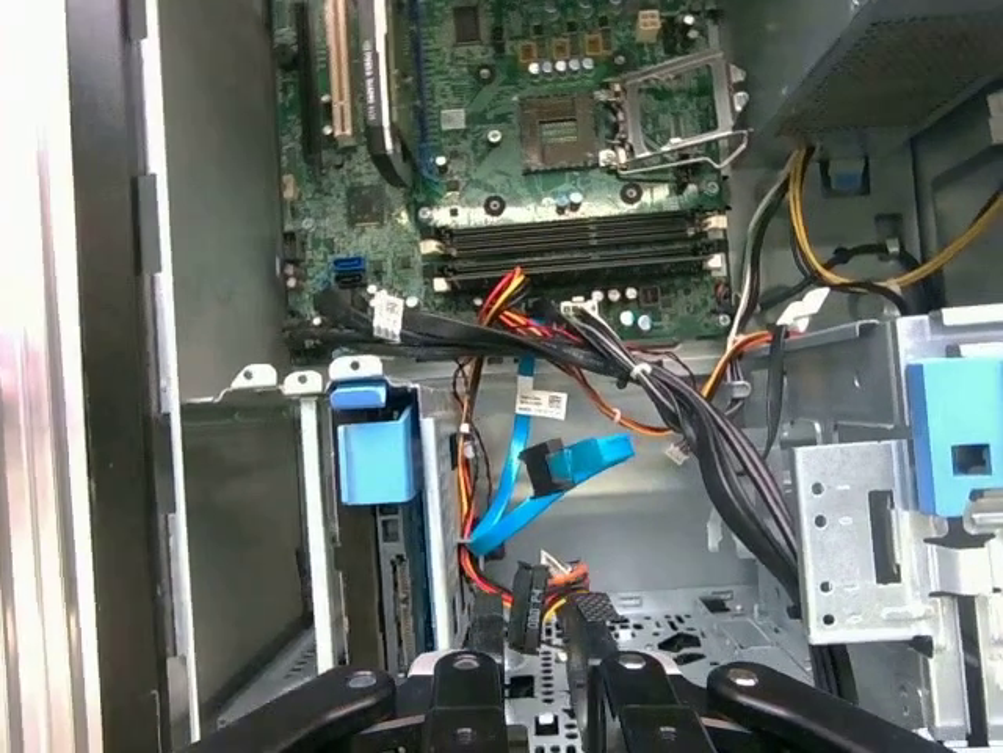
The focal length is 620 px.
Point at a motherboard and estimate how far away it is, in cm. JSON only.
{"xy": [467, 140], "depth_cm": 34.5}
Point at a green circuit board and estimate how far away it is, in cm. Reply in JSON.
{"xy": [475, 82], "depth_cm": 34.6}
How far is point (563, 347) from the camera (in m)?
0.280
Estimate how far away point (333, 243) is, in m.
0.345
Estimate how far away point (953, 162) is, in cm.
30.9
